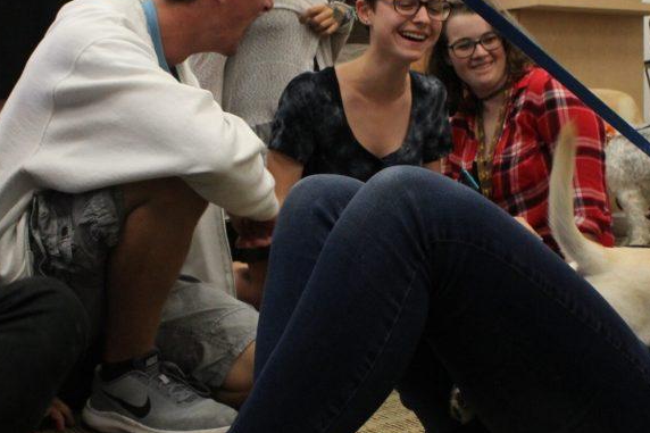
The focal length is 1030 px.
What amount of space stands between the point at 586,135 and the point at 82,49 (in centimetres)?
118

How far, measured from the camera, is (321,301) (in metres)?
0.89

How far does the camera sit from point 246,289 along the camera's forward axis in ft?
7.75

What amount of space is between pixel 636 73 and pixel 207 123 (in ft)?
10.2

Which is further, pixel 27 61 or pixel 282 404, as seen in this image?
pixel 27 61

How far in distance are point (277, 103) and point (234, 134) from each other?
0.78m

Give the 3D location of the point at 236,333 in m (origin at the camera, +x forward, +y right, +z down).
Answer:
(1.85, -0.16, 0.21)

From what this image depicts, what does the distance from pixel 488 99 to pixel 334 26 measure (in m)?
0.43

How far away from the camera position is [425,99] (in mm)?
2314

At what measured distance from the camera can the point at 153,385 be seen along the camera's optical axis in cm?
170

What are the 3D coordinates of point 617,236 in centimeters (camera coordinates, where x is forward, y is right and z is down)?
(311, 88, 6)

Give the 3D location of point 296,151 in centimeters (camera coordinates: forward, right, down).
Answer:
(221, -6, -14)

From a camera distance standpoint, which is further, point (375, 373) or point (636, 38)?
point (636, 38)

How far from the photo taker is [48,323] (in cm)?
130

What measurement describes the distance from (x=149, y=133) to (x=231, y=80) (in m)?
0.90

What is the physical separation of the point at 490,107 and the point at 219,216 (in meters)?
0.78

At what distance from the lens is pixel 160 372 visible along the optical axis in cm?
173

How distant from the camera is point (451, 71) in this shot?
8.32 feet

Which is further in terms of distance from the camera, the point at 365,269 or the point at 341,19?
the point at 341,19

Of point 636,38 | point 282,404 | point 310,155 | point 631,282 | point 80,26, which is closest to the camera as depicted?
point 282,404

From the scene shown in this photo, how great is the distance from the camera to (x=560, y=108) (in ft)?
7.52

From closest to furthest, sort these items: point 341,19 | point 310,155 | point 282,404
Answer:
1. point 282,404
2. point 310,155
3. point 341,19

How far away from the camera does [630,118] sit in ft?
11.3
